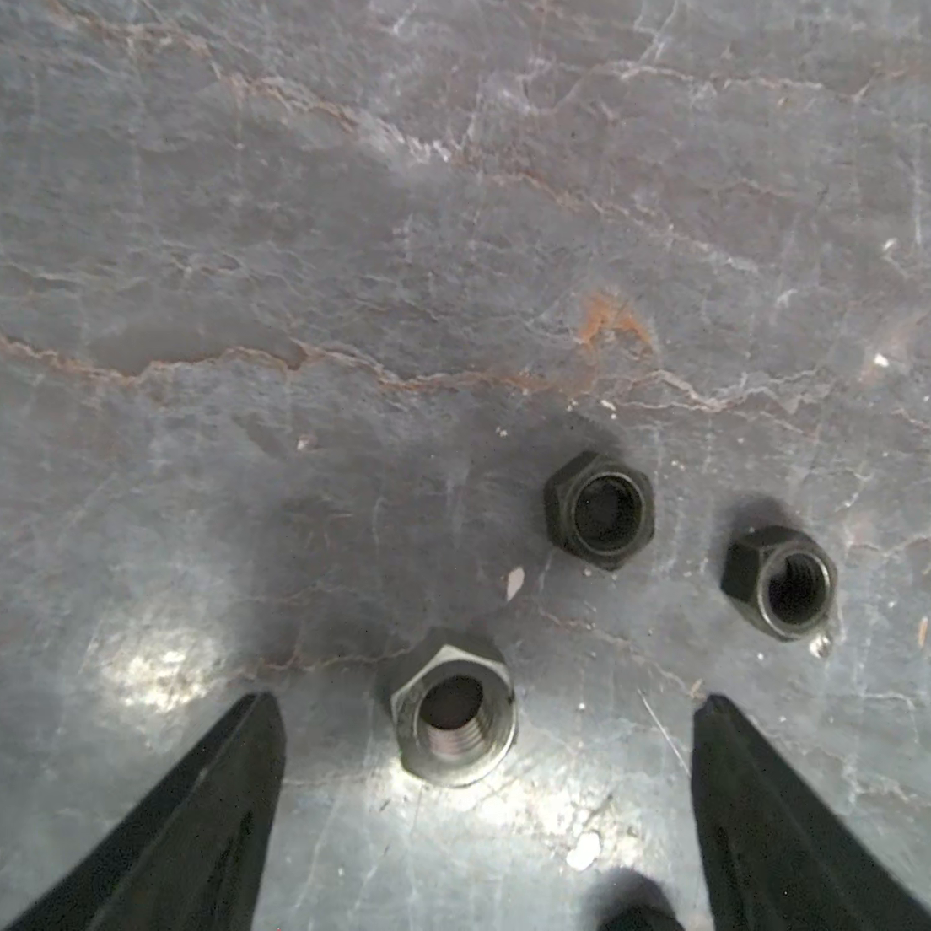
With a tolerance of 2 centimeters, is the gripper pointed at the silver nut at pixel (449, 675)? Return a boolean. true
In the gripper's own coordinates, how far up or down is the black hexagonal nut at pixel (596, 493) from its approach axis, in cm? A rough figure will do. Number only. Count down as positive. -2
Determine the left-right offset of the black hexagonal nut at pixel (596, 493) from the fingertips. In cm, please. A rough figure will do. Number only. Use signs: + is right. +3
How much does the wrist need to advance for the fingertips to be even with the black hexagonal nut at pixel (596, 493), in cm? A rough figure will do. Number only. 4
